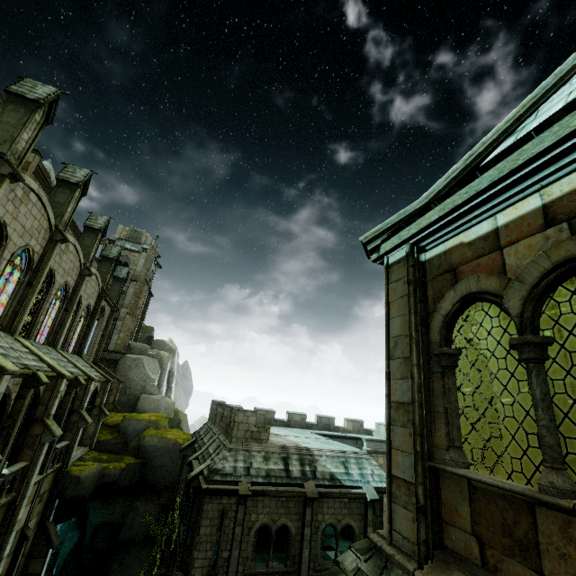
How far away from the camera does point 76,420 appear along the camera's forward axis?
1964 cm

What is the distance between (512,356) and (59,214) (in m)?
22.5

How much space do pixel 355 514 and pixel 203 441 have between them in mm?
12120

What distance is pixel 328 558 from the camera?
706 inches

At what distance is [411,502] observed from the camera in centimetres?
328

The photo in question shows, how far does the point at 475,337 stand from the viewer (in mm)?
4508

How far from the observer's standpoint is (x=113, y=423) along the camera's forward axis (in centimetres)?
2792

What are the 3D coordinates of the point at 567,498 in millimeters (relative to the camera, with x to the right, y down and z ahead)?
(2113, 1589, 2178)

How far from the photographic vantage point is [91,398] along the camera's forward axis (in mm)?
23391

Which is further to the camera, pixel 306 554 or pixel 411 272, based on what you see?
pixel 306 554

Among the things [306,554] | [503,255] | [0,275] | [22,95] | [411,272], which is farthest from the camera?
[306,554]

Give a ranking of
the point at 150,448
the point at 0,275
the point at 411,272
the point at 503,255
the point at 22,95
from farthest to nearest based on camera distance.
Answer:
1. the point at 150,448
2. the point at 0,275
3. the point at 22,95
4. the point at 411,272
5. the point at 503,255

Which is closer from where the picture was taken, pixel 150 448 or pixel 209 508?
pixel 209 508

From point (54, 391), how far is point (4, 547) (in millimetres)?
6548

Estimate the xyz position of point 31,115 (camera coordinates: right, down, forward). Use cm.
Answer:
(-1149, -770, 1288)

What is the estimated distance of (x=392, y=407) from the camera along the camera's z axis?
3.91m

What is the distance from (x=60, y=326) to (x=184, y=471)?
14466 mm

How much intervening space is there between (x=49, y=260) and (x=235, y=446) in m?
15.4

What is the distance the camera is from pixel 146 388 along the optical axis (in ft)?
110

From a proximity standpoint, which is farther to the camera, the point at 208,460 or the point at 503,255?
the point at 208,460

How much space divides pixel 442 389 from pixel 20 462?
19158mm

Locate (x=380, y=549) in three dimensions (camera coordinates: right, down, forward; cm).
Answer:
(110, 311, 343)

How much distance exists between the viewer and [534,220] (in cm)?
288
